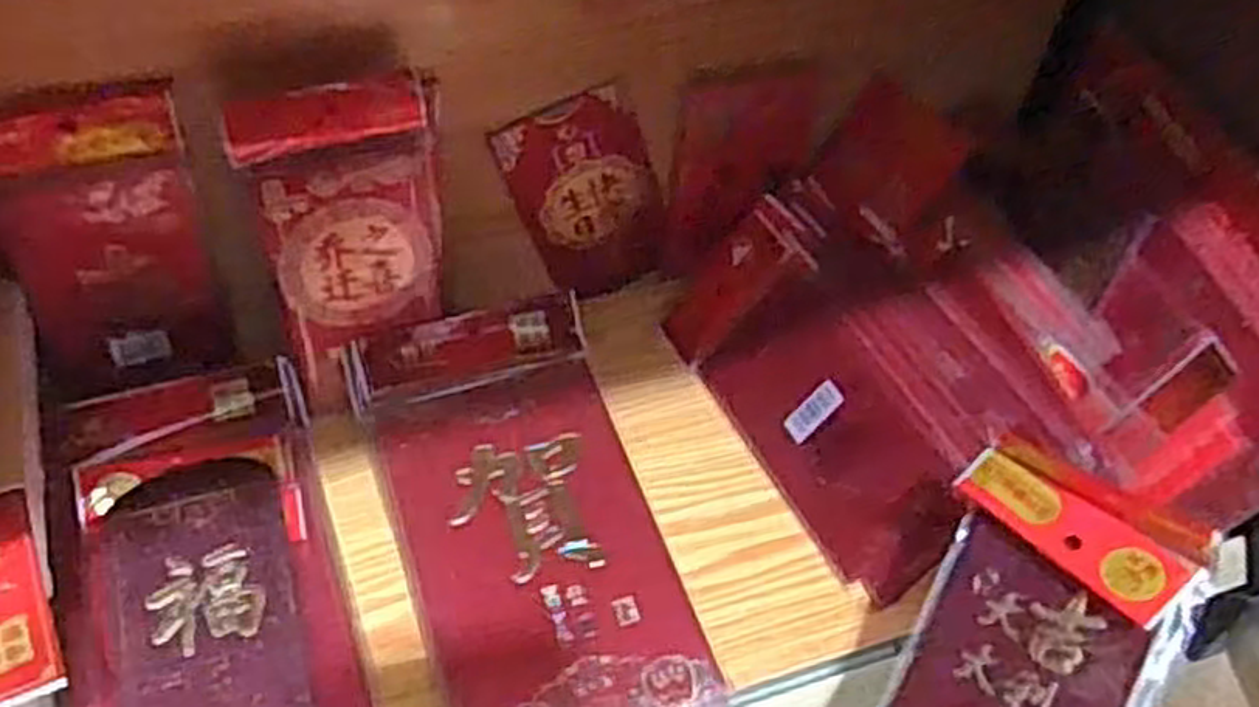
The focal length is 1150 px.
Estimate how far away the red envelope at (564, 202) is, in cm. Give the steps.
Opposite edges: (548, 104), (629, 283)
Physical size ≈ 12.2 cm
Apparent size = √((629 - 548)² + (283 - 104)²) = 196 px
Depth = focal length · physical size / apparent size = 1150 · 12.2 / 196 = 71.6 cm
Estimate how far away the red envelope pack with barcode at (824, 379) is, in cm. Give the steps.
Opposite edges: (723, 238), (947, 545)
Physical size ≈ 22.1 cm
Apparent size = √((947 - 723)² + (545 - 238)²) = 380 px
Depth = focal length · physical size / apparent size = 1150 · 22.1 / 380 = 66.9 cm
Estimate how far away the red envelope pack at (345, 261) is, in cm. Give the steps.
Opposite edges: (327, 84), (327, 411)
Physical size ≈ 17.9 cm
Apparent size = 411 - 84 = 327 px
Depth = focal length · physical size / apparent size = 1150 · 17.9 / 327 = 63.0 cm
